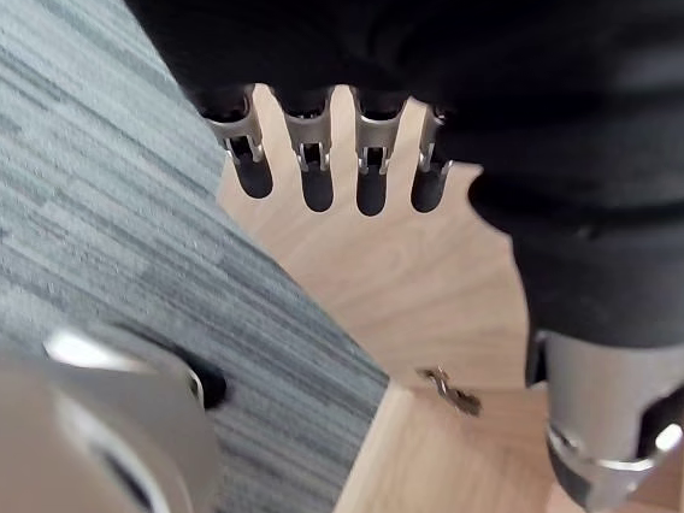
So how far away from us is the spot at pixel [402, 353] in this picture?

0.505 meters.

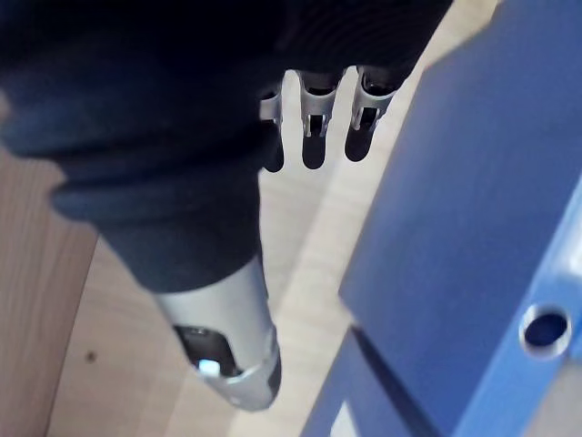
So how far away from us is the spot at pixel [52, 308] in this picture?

0.264 meters.

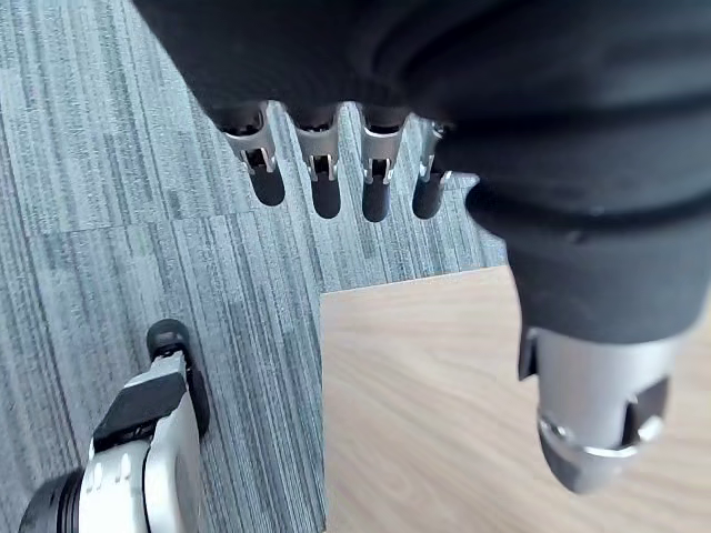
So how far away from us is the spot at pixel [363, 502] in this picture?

0.426 meters.

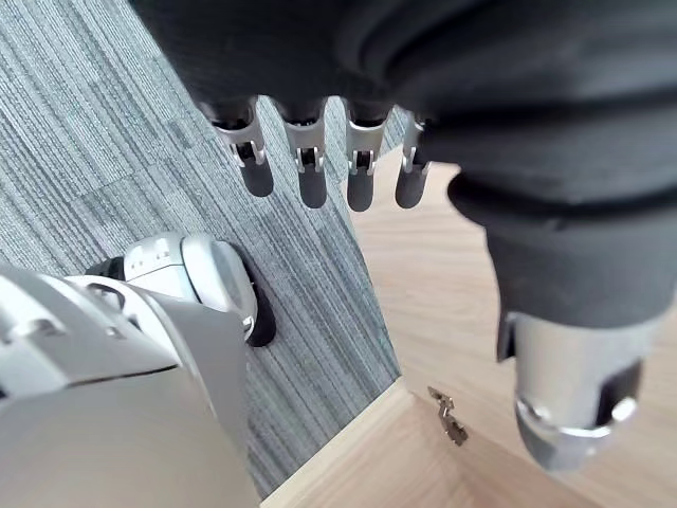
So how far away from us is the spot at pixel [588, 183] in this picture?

0.040 meters.

